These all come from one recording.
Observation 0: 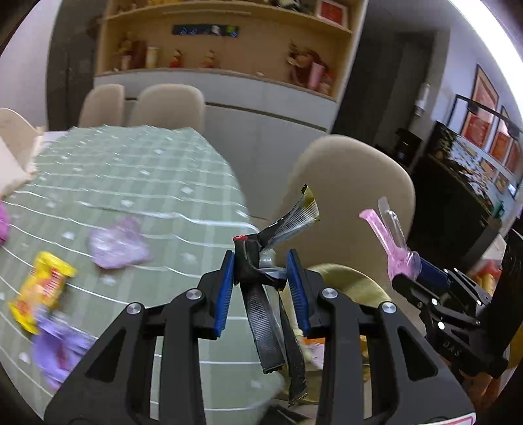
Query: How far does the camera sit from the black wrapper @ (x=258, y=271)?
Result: Somewhere near 109 millimeters.
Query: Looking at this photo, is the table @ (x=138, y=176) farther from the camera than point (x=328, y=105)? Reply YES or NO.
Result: NO
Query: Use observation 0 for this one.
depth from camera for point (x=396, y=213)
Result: Its depth is about 476 millimeters.
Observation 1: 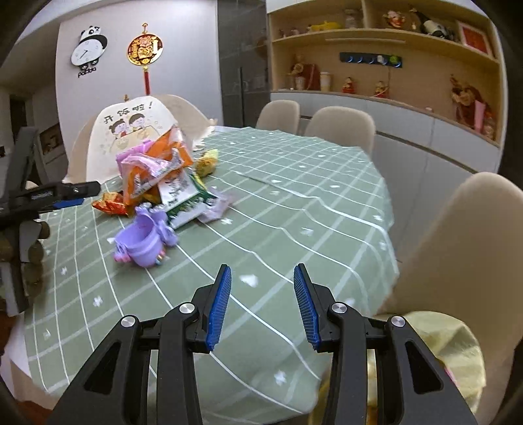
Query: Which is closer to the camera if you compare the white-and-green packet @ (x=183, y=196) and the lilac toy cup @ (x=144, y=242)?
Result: The lilac toy cup is nearer.
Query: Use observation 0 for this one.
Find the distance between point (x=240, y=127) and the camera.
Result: The camera is 1112 millimeters from point (x=240, y=127).
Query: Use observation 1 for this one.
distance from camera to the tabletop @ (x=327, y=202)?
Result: Depth: 303 millimeters.
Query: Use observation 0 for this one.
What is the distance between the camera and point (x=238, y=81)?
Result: About 955 millimeters.
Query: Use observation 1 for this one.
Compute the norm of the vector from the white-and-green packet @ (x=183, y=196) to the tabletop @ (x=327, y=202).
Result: My estimate is 211 millimeters.
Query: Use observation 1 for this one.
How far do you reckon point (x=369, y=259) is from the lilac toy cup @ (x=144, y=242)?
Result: About 250 millimeters apart.
